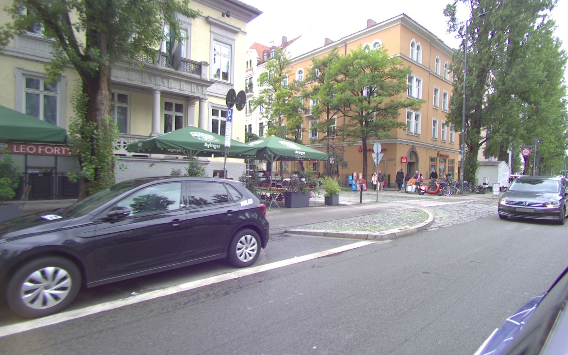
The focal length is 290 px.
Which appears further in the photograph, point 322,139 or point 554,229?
point 322,139

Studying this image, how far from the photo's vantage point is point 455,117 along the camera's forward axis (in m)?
28.7

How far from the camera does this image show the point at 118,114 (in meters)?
14.0

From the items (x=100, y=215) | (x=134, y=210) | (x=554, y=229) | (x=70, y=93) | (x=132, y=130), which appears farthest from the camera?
(x=132, y=130)

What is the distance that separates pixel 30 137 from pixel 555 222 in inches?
607

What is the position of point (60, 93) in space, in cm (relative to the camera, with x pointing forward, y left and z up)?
(1240, 927, 326)

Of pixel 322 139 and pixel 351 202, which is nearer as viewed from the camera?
pixel 351 202

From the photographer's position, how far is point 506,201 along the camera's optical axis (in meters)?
10.6

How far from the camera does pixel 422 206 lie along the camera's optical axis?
12893mm

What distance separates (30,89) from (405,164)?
3004cm

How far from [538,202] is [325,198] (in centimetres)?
757

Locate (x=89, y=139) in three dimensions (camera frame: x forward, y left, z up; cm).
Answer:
(757, 491, 87)

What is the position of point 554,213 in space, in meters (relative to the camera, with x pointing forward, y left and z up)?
(9.71, -9.06, -1.24)

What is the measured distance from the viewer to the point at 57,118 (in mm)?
12439

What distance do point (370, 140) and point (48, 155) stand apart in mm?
28106

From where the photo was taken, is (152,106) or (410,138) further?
(410,138)

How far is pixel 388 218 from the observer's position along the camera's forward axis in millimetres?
9276

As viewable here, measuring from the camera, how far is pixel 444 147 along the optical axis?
37.4m

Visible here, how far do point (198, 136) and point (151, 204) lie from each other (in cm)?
594

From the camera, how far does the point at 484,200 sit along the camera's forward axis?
56.2 feet

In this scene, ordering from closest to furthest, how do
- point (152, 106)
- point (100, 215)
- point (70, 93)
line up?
1. point (100, 215)
2. point (70, 93)
3. point (152, 106)

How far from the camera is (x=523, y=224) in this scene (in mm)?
9517

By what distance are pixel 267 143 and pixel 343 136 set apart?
1927 cm
